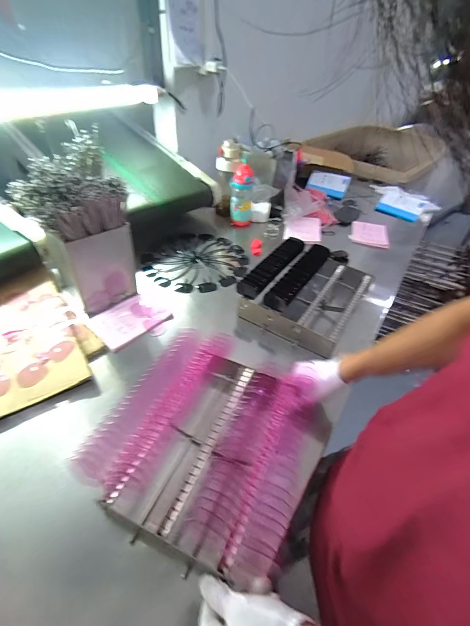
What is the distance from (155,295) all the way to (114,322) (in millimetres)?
141

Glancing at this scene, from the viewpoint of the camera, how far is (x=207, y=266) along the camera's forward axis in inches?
37.62

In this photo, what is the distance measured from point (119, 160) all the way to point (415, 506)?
1208 millimetres

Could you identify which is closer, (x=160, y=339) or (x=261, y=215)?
(x=160, y=339)

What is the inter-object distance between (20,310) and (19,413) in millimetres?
282

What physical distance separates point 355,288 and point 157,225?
666 mm

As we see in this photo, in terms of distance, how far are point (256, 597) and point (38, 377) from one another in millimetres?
524

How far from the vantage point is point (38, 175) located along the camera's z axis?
21.31 inches

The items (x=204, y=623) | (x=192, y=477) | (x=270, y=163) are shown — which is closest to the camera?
(x=204, y=623)

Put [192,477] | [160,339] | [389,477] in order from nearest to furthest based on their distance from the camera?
[389,477] < [192,477] < [160,339]

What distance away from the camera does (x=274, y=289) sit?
72.9cm

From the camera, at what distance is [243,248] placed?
108.0cm

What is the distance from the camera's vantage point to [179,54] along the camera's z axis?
101.8 centimetres

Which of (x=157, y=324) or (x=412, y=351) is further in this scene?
(x=157, y=324)

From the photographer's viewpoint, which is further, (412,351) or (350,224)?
(350,224)

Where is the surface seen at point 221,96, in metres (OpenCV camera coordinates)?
(-0.058, -0.887, 1.261)

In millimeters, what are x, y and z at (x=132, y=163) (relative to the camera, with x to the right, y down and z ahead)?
(-364, -528, 1085)

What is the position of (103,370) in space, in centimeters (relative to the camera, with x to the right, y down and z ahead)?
(-27.3, 12.0, 63.5)

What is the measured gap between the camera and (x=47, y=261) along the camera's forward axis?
32.15 inches

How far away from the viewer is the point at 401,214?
1.323 meters

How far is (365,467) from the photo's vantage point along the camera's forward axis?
36.2 cm

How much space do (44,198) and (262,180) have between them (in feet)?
2.717

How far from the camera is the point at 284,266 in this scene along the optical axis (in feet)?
2.743
